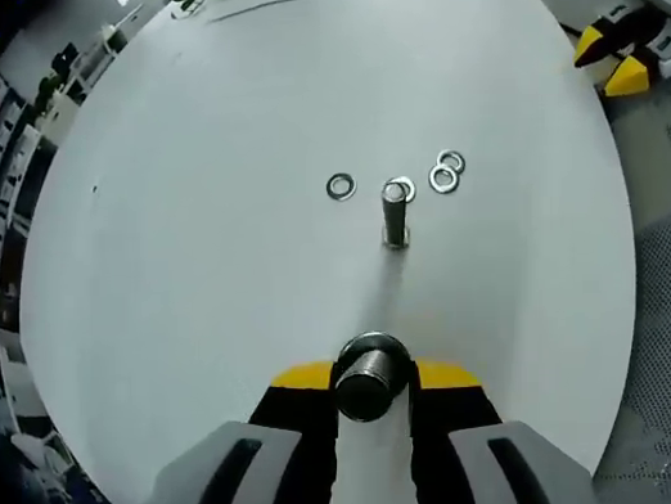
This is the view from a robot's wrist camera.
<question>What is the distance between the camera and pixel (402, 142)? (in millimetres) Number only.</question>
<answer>169</answer>
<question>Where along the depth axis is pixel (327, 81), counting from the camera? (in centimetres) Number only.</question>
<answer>20.0</answer>
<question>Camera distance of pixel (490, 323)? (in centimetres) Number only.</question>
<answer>13.1</answer>
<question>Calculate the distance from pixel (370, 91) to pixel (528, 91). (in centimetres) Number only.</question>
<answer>14.0</answer>
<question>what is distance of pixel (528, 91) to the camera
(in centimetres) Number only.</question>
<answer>15.7</answer>
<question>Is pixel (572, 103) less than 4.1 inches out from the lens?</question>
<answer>Nope</answer>
